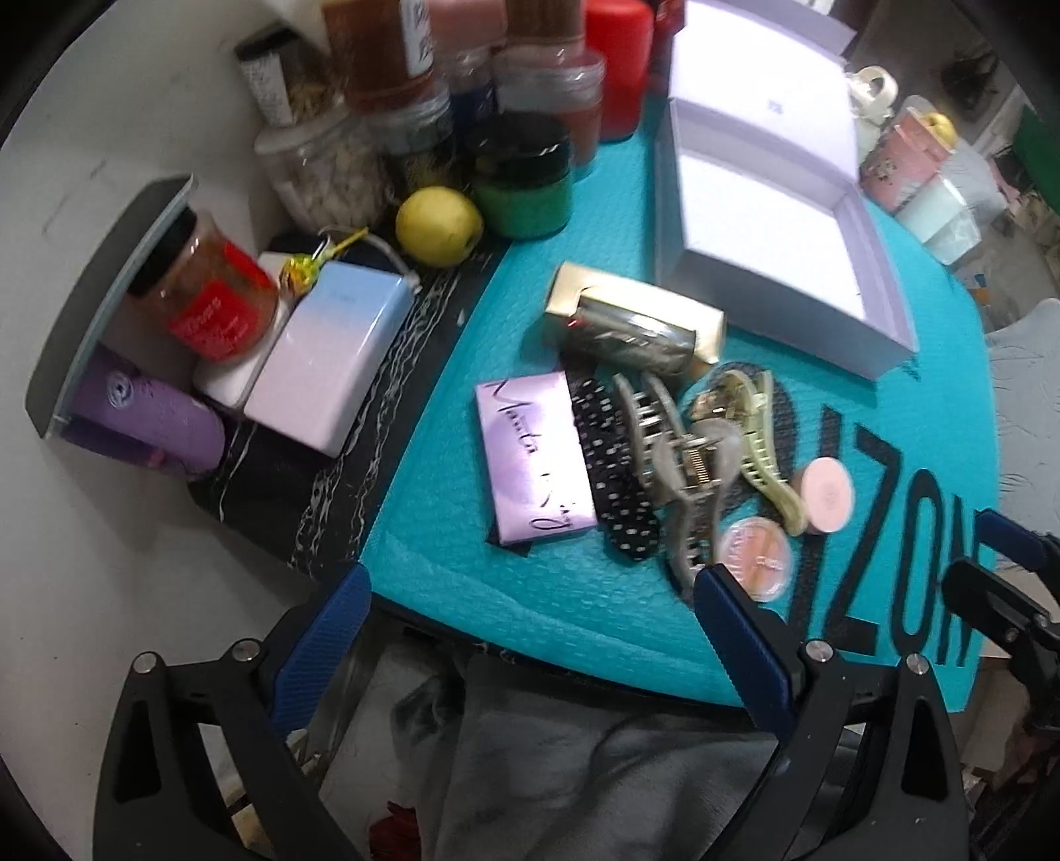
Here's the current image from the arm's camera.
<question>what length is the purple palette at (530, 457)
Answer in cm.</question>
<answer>9.1 centimeters or so.</answer>
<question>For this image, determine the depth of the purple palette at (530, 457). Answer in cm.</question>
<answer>The camera is 22.2 centimeters from the purple palette at (530, 457).</answer>
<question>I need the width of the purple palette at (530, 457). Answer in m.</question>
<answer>My estimate is 0.052 meters.</answer>
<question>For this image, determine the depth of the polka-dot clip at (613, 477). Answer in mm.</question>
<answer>219 millimeters.</answer>
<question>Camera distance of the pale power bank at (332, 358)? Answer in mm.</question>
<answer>Roughly 224 millimeters from the viewpoint.</answer>
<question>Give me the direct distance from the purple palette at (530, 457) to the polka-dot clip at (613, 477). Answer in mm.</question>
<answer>47 millimeters or so.</answer>
